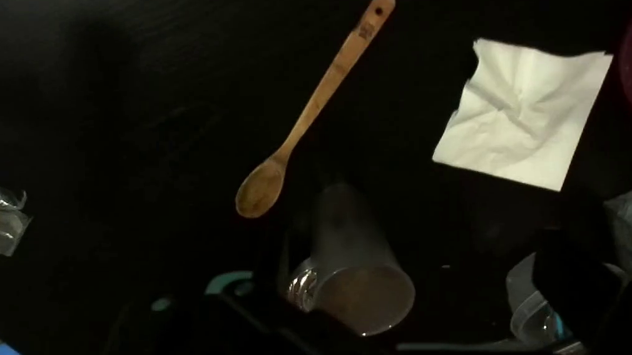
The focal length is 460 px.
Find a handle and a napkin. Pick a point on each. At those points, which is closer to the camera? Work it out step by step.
Handle: at (382, 6), depth ≈ 45.4 cm
Napkin: at (517, 120), depth ≈ 52.7 cm
Comparison: 45.4 < 52.7
Closer: handle
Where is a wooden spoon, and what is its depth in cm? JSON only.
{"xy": [261, 185], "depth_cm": 55.8}
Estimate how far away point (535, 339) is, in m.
0.621
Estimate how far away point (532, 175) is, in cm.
56.9
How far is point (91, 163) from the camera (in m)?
0.525
